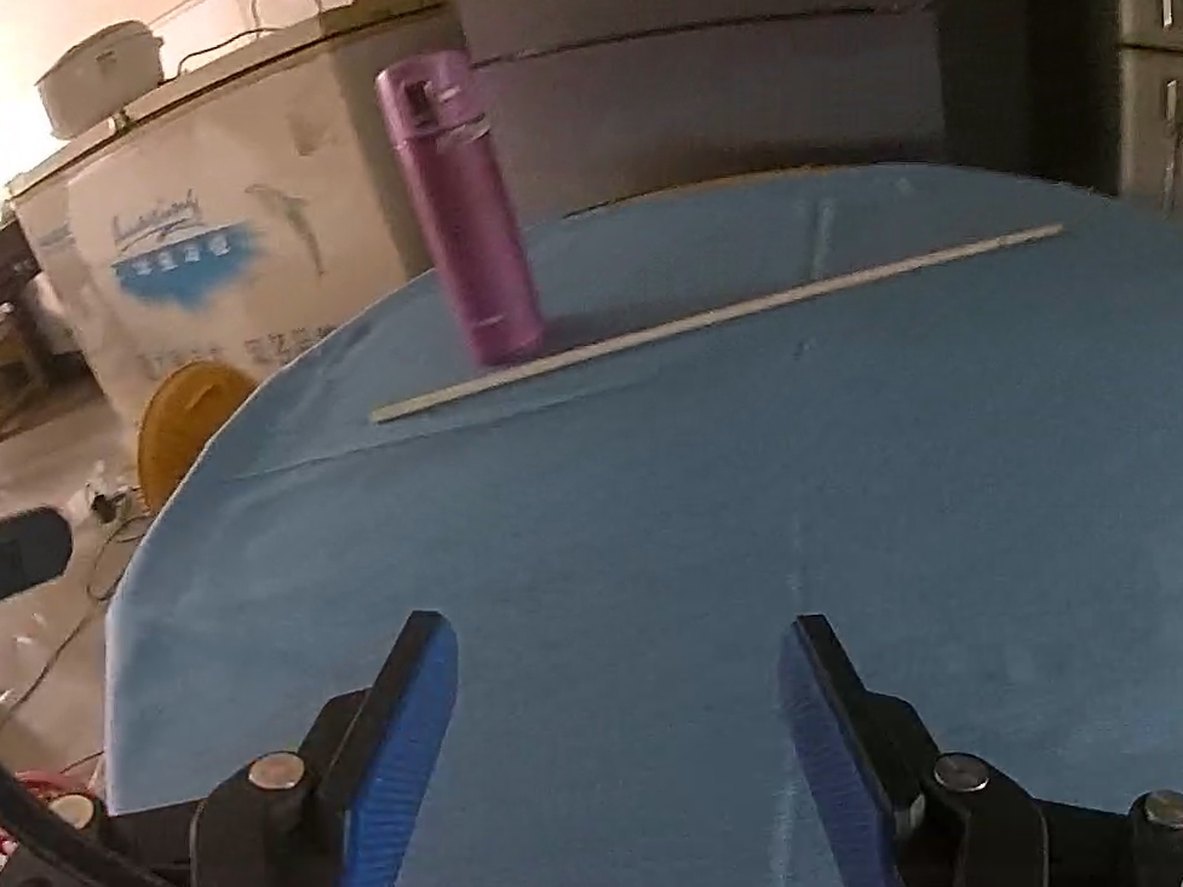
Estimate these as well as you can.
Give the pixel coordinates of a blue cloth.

(x=900, y=499)

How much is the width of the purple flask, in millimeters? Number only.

61

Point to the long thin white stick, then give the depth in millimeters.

(x=719, y=315), 503 millimetres

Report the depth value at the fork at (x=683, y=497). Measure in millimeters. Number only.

Can't see any fork.

